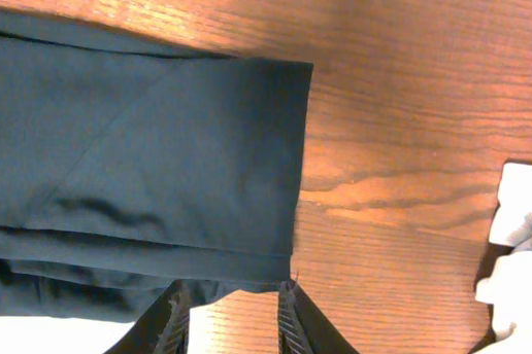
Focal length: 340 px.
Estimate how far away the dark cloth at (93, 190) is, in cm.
22.4
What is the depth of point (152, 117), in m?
0.218
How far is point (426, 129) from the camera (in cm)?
25.0
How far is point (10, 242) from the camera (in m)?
0.212
